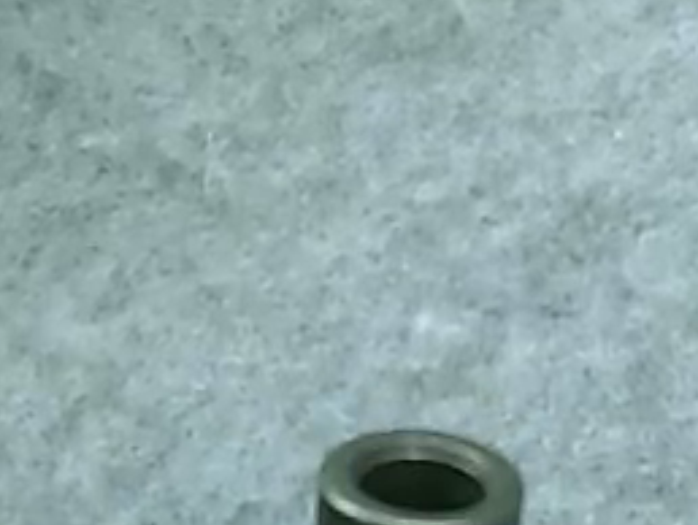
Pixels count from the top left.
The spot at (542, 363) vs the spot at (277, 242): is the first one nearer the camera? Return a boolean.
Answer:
true
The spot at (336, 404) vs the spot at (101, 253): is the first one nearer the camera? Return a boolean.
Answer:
true
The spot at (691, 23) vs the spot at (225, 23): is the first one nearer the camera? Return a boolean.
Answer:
true
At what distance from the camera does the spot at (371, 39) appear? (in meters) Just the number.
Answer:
0.239
